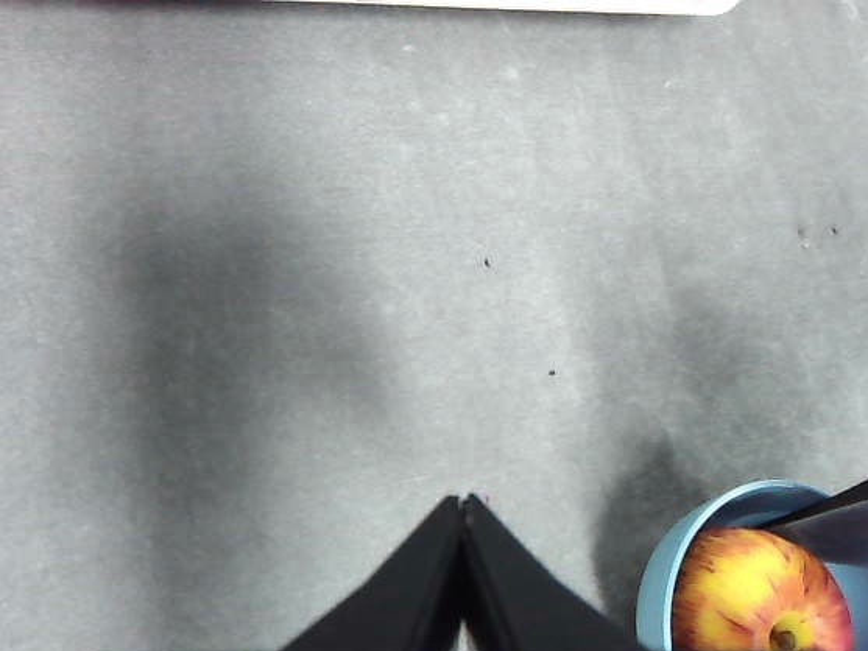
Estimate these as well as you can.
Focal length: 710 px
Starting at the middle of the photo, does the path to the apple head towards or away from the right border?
Towards
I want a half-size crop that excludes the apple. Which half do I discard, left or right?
Right
